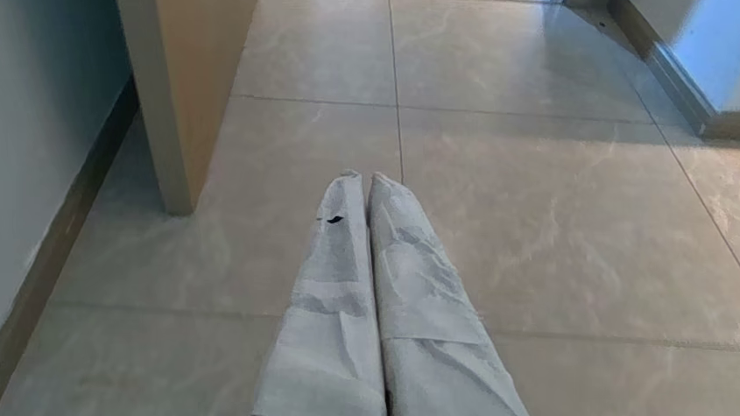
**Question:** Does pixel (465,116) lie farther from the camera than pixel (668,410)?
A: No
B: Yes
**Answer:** B

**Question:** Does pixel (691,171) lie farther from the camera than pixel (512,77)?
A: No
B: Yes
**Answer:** A

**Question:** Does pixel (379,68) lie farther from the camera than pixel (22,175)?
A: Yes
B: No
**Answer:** A

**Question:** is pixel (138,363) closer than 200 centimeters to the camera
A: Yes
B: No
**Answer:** A

